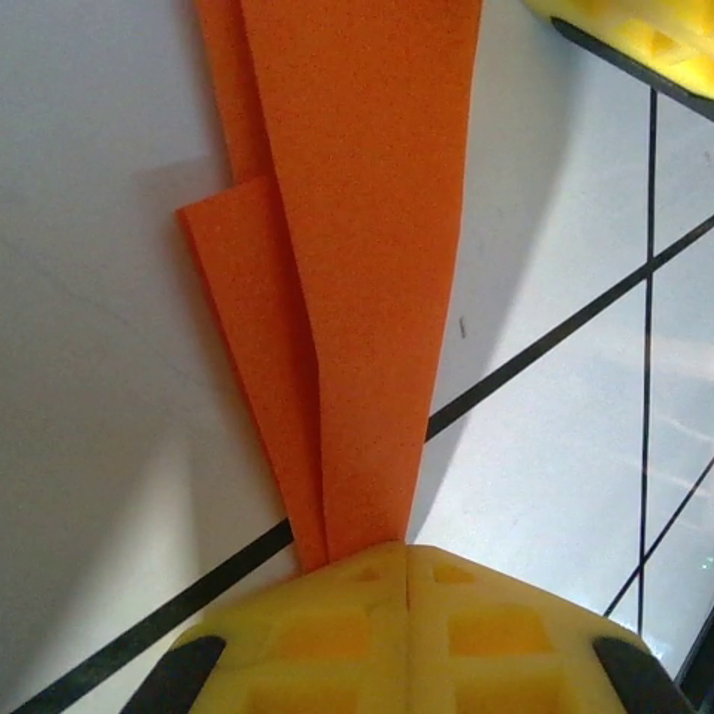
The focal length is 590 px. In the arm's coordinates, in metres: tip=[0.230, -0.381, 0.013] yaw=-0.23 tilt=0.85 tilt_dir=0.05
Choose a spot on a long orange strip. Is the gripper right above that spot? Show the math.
Long orange strip: pixel (362, 81)
Spot straight below the gripper: (388, 568)
Offset right in the image ≈ -0.007 m
Offset up in the image ≈ 0.071 m
Image right, in the arm's axes = (cos(yaw), sin(yaw)) = (cos(-0.23), sin(-0.23)) = (0.974, -0.228)
Image up, in the arm's axes = (-sin(yaw), cos(yaw)) = (0.228, 0.974)
Move = offset right * image right + offset up * image up = -0.007 * (0.974, -0.228) + 0.071 * (0.228, 0.974) = (0.009, 0.071) m
Goal = tip + move = (0.230, -0.381) + (0.009, 0.071) = (0.239, -0.310) m
Distance to move = sqrt(0.009^2 + 0.071^2) = 0.072 m
Lined up (within 0.02 m)? 0.072 >= 0.02, so no
